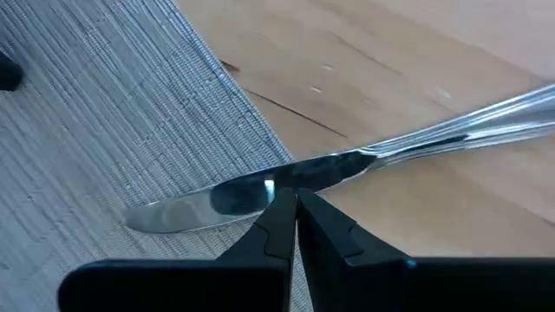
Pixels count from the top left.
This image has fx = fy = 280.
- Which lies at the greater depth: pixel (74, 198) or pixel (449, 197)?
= pixel (74, 198)
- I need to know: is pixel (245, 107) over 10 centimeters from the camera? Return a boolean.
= true
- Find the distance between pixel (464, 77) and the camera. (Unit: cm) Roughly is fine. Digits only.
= 11
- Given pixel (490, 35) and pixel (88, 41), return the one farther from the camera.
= pixel (88, 41)
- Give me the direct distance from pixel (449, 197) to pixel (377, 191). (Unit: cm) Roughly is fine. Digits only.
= 3
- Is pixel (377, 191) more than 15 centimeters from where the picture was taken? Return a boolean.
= false
